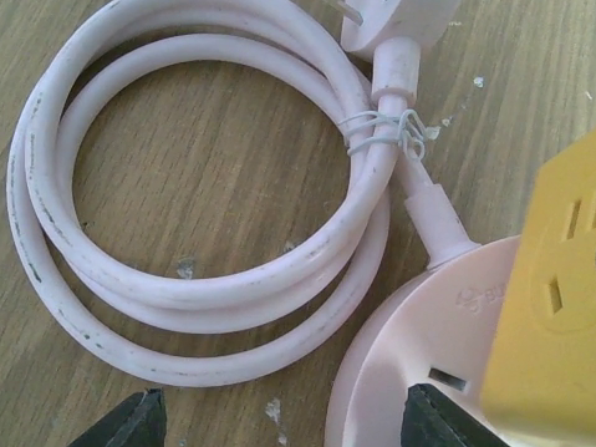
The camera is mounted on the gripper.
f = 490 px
To face the yellow plug block head-on, the hand should translate 0.040 m to the right and 0.025 m up.
The camera sees the yellow plug block at a depth of 0.067 m.
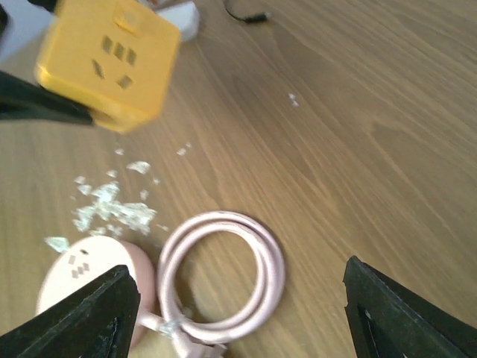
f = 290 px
To face the yellow plug block head-on, the hand should translate 0.067 m to the left and 0.065 m up.
The camera sees the yellow plug block at a depth of 0.147 m.
